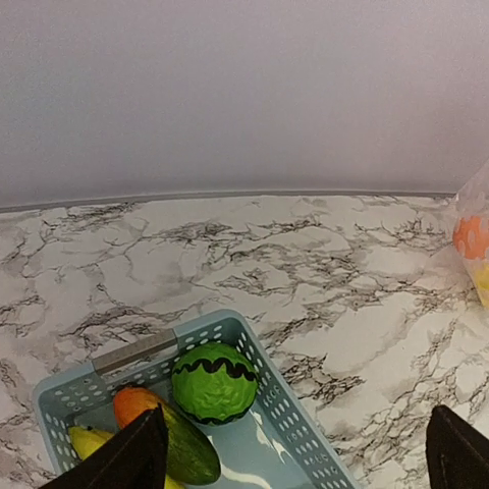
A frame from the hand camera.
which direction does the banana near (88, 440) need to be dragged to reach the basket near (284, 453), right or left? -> Right
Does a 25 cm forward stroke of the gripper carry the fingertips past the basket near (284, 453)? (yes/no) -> Yes
